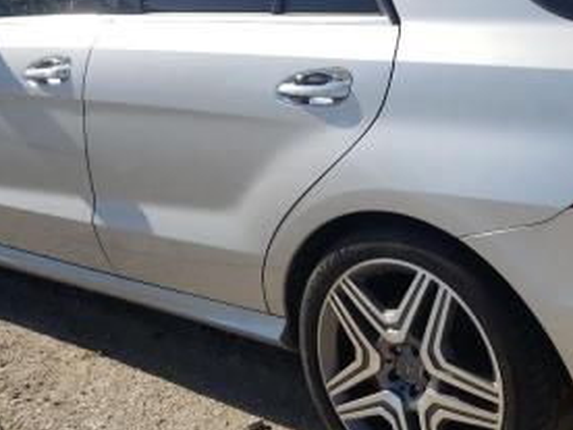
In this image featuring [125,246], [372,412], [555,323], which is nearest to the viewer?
[555,323]

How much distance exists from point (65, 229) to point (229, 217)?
2.85 ft

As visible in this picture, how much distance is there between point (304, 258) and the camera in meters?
2.98

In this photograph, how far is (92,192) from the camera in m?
3.58

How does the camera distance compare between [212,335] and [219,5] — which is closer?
[219,5]

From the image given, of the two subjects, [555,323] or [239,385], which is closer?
[555,323]

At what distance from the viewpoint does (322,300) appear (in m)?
2.93

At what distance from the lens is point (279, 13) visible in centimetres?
299

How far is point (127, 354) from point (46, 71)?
1.13 m

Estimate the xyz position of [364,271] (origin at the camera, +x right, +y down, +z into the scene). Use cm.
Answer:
(21, 15, 279)

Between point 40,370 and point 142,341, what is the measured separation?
1.28 ft

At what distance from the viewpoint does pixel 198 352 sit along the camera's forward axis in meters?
4.02

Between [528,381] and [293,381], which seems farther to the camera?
[293,381]

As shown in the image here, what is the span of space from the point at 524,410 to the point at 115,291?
1.65 meters

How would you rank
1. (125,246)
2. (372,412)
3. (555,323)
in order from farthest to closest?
(125,246)
(372,412)
(555,323)

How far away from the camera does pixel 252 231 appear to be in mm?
3052

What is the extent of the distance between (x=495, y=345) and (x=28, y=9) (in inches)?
87.6

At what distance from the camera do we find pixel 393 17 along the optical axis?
2.68 meters

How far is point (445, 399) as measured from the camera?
2738mm

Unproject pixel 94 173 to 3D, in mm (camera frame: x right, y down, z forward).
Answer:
(-631, -140, 3535)

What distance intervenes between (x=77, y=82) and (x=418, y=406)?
1.55 meters

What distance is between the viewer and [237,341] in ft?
13.4

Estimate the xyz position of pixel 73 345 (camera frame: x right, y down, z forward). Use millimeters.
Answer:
(-810, 498, 4158)
